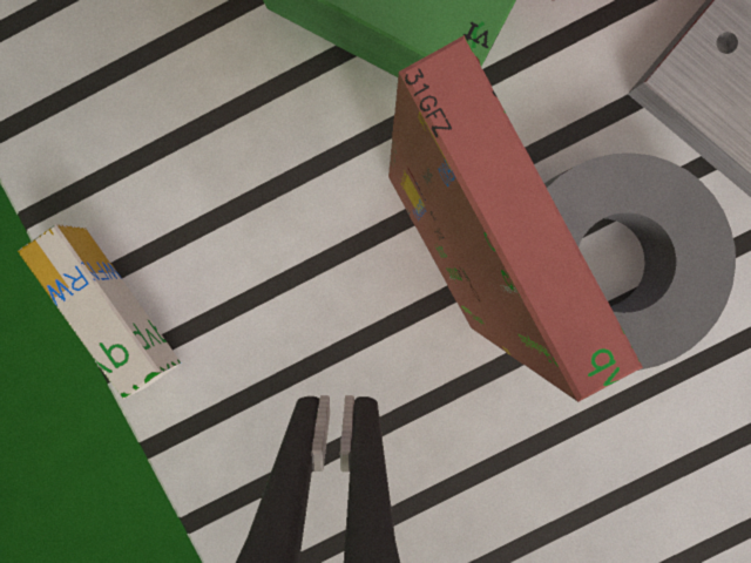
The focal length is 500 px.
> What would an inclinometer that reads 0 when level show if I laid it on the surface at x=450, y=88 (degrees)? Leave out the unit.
0
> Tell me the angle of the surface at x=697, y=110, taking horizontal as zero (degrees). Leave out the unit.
0
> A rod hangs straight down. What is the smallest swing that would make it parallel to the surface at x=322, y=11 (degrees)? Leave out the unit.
0
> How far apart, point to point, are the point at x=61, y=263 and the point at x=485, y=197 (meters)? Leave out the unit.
0.14
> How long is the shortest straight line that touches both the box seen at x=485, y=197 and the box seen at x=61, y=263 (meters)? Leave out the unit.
0.10
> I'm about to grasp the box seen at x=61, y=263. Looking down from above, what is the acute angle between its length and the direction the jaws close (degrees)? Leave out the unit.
55
